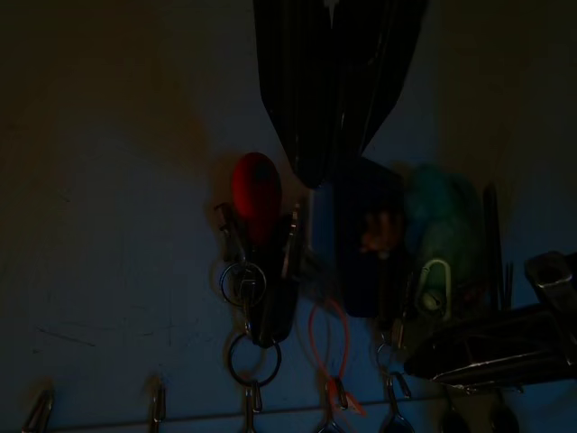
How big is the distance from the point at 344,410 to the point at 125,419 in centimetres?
10.7

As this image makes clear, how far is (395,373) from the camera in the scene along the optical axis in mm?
205

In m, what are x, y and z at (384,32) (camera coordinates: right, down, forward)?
(0.019, -0.036, 0.067)

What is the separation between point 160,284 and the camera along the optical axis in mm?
174

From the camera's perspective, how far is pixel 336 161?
9.2 centimetres

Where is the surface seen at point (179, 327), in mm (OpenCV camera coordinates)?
(-52, 50, 172)

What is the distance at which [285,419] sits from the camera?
6.96 inches

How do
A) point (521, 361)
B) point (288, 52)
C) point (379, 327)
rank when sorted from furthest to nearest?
point (379, 327) → point (521, 361) → point (288, 52)

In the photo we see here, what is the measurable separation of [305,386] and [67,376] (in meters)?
0.111

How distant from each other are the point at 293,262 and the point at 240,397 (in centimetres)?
7.1

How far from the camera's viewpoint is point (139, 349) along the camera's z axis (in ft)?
0.536

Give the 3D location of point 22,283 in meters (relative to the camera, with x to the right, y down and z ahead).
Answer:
(-0.116, 0.026, 0.154)

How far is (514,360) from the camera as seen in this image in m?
0.152

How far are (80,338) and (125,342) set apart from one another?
19 mm

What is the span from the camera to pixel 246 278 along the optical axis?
18.1 centimetres

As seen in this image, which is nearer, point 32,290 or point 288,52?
point 288,52

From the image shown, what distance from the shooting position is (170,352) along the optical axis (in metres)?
0.168

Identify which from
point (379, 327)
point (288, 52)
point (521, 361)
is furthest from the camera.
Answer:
point (379, 327)

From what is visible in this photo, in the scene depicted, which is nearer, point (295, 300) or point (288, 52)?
point (288, 52)

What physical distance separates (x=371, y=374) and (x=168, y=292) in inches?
4.75

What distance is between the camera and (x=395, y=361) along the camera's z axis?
20.7 cm

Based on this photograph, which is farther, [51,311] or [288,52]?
[51,311]

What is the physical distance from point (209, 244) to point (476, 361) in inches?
5.40
